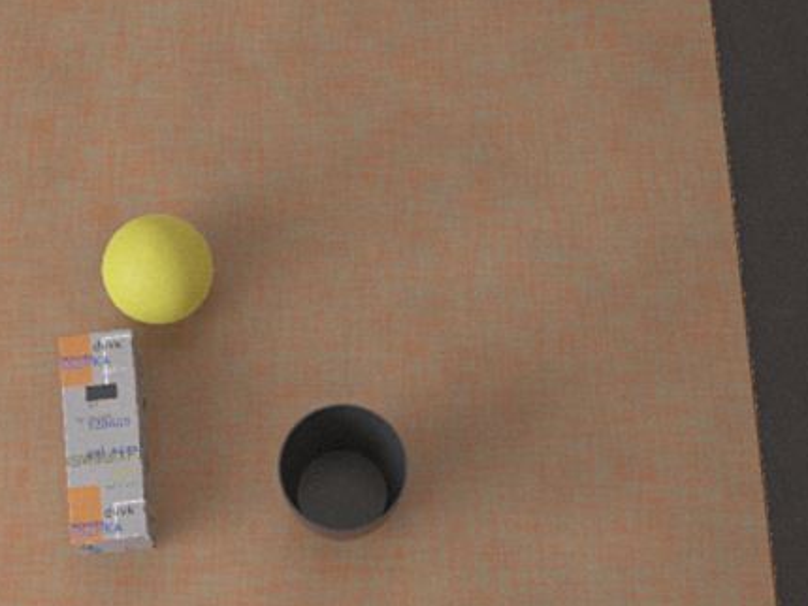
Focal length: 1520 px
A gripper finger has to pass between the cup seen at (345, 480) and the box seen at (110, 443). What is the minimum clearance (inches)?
approx. 2.6 in
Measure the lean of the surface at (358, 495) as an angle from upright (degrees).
approx. 90 degrees
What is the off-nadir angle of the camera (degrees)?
approx. 19 degrees
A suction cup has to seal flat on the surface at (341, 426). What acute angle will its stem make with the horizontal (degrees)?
approx. 6 degrees
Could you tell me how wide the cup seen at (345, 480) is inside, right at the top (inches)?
approx. 2.3 in
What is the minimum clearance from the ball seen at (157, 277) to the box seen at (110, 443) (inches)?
approx. 0.3 in
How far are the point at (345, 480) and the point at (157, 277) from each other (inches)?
approx. 5.5 in
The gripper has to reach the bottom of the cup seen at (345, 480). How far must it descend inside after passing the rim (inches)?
approx. 2.5 in
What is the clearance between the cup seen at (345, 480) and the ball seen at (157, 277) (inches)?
approx. 3.6 in
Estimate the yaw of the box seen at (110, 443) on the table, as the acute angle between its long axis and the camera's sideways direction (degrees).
approx. 82 degrees
